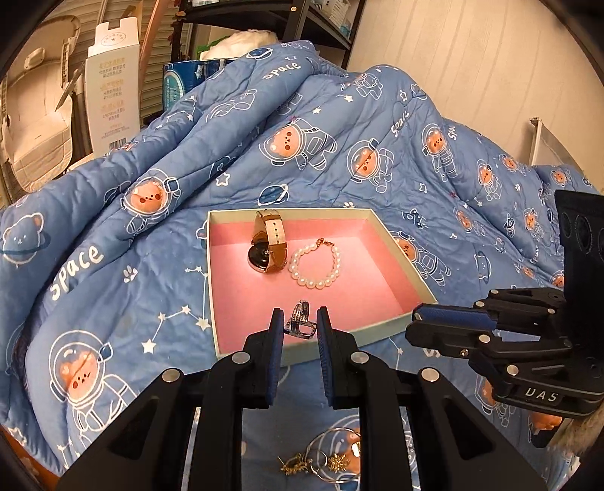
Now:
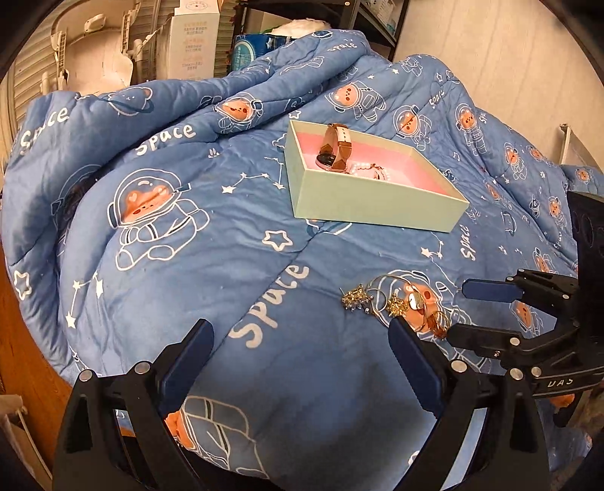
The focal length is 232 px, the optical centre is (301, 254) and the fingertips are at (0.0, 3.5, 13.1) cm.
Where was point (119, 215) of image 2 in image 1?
[63, 389]
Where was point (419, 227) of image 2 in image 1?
[375, 340]
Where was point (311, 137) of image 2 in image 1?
[239, 226]
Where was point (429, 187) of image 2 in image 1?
[387, 266]
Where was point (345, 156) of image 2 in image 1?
[280, 259]
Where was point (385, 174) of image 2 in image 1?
[335, 253]
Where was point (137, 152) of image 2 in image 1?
[52, 296]
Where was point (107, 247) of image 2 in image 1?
[68, 422]
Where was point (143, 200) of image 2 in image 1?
[75, 369]
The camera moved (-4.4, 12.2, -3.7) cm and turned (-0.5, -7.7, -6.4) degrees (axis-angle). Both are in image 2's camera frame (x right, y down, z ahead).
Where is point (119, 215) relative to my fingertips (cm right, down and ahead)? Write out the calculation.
Match in image 1: (63, 389)
Lens distortion: too large to triangulate
Depth by eye ≈ 14.6 cm
Right of the camera ≈ -15.0 cm
Down from the camera ≈ -3.2 cm
Offset = (right, down, depth) − fingertips = (-15.0, -3.2, 14.6) − (0.0, 3.5, 13.1) = (-15.0, -6.7, 1.5) cm
Between the fingers? no
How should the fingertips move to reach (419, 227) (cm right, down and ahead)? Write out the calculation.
Match in image 1: (375, 340)
Lens distortion: too large to triangulate
Depth by eye ≈ 23.1 cm
Right of the camera ≈ 13.0 cm
Down from the camera ≈ -3.0 cm
Offset = (right, down, depth) − fingertips = (13.0, -3.0, 23.1) − (0.0, 3.5, 13.1) = (13.0, -6.5, 10.0) cm
Between the fingers? no
